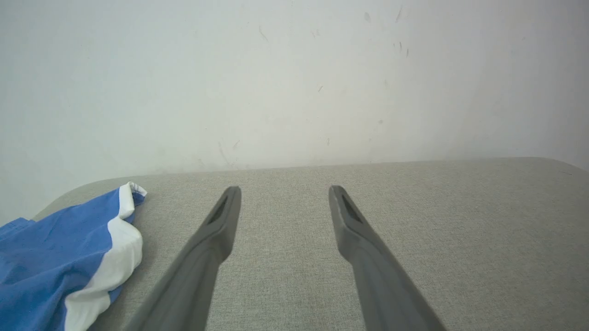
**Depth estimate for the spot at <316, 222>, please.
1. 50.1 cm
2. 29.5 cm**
2

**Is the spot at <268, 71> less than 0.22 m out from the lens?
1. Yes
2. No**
2

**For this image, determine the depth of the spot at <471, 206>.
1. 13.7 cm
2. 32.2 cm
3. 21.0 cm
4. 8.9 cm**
2

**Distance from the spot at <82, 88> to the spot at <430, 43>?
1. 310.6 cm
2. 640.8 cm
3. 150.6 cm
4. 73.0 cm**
4

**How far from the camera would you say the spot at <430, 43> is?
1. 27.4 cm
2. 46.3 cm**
2

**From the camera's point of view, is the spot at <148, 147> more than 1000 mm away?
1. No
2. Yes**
1

